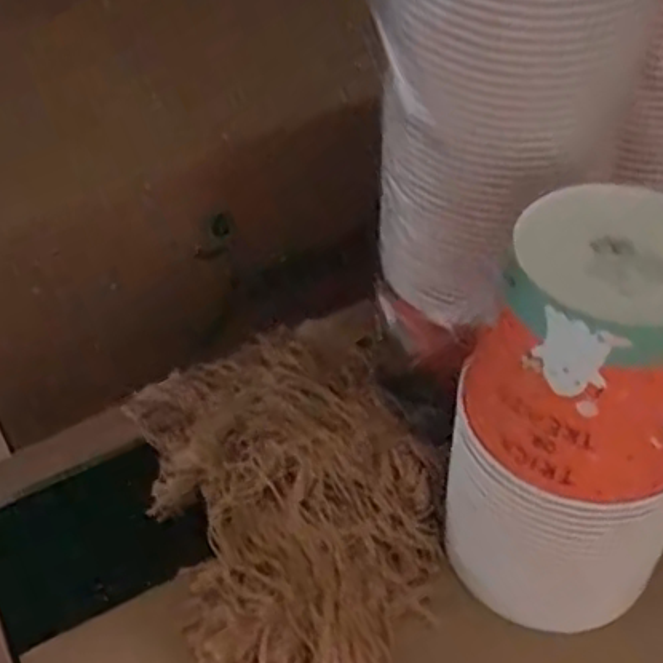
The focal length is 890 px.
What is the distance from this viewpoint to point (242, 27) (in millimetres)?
513

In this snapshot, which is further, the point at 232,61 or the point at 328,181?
the point at 328,181

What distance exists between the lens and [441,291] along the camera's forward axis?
0.676 m

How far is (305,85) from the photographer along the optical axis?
62.6cm

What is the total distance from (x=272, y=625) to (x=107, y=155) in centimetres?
33.7

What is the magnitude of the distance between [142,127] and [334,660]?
37.6 centimetres

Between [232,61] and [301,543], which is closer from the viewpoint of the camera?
[232,61]

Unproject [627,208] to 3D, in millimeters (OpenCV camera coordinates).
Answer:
(169, -70, 506)

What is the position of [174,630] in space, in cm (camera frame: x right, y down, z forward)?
(-11.3, 21.5, 64.4)

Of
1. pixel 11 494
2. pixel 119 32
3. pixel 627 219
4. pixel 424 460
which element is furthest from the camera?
pixel 11 494

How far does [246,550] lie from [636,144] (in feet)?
1.306

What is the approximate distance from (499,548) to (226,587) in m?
0.198

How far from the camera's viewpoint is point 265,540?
64.5cm

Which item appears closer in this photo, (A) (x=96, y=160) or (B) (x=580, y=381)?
(B) (x=580, y=381)

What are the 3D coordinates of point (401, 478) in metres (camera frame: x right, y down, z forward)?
(0.052, 0.110, 0.662)

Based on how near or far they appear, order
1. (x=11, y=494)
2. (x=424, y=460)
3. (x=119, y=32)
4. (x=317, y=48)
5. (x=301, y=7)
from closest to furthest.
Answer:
(x=119, y=32) → (x=301, y=7) → (x=317, y=48) → (x=424, y=460) → (x=11, y=494)

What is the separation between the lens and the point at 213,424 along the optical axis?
72.8 cm

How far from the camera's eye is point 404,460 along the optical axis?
668 mm

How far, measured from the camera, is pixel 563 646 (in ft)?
2.053

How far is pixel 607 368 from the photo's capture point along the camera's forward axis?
469 millimetres

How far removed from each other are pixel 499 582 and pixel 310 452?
0.159 metres

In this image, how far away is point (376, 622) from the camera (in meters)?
0.628

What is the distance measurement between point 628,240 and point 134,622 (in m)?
0.436
